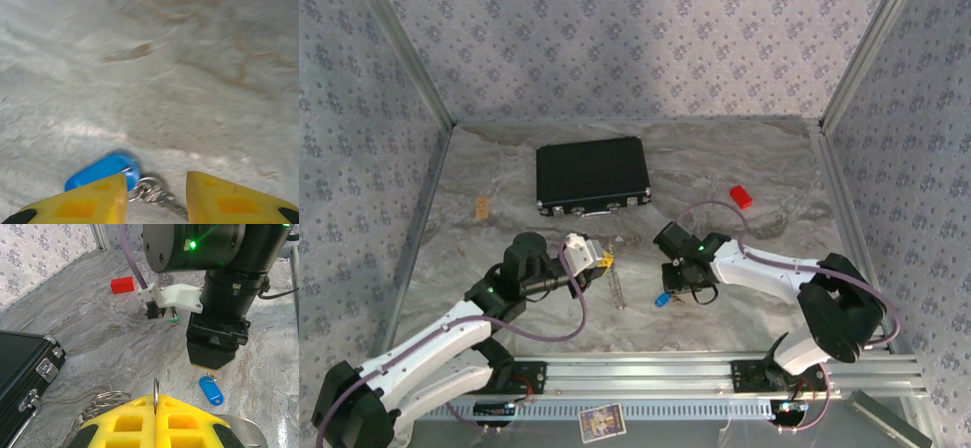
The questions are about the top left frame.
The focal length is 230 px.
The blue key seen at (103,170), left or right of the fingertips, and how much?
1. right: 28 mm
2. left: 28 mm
2. left: 28 mm
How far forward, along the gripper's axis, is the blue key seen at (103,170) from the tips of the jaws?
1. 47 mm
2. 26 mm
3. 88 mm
2. 26 mm
